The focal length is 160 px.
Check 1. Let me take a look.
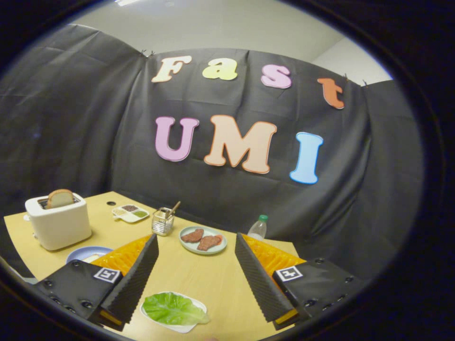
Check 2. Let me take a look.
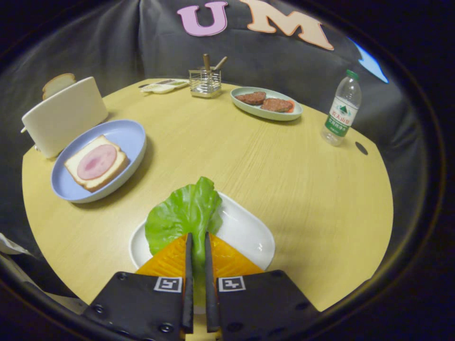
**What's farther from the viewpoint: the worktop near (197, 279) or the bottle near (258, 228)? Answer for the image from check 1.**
the bottle

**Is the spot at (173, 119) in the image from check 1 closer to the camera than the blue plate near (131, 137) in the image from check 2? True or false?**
false

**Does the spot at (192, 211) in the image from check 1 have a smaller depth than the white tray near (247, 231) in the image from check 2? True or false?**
false

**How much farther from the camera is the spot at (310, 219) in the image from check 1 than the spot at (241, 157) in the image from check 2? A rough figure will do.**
52 cm

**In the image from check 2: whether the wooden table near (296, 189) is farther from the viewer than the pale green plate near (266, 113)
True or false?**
false

